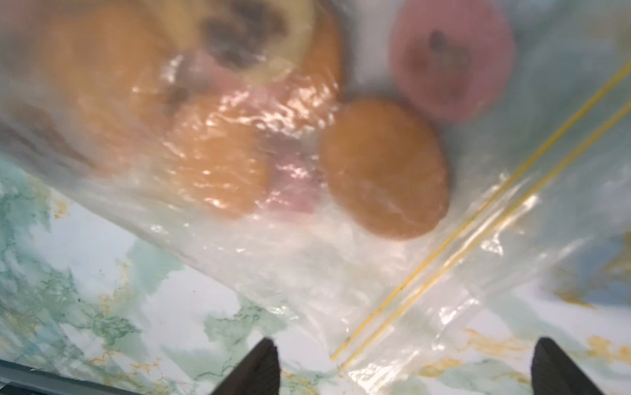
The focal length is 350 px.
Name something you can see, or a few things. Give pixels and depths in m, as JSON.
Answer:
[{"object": "cookies", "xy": [384, 167], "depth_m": 0.103}]

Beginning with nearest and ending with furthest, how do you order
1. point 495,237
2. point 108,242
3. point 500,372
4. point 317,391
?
1. point 495,237
2. point 500,372
3. point 317,391
4. point 108,242

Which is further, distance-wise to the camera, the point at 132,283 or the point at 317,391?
the point at 132,283

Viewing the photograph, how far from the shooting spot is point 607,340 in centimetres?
9.2

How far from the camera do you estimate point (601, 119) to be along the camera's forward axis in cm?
6.8

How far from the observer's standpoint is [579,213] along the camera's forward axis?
0.080 metres

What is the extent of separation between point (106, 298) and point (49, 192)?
0.067 metres

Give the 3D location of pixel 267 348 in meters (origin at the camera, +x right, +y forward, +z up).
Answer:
(-0.010, 0.096, -0.035)

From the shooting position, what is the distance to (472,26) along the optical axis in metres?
0.073

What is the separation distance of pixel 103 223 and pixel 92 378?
0.622 feet

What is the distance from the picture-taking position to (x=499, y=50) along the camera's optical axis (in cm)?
7.3

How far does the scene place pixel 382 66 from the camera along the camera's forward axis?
0.088 m

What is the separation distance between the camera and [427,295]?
0.392 feet

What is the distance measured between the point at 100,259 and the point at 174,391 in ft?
0.333

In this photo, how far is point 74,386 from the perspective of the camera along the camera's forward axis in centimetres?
38.7

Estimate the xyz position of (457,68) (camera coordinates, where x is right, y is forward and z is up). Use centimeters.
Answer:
(3.6, 7.9, 3.0)

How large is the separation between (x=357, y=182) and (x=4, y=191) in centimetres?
22.3

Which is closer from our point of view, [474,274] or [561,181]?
[561,181]
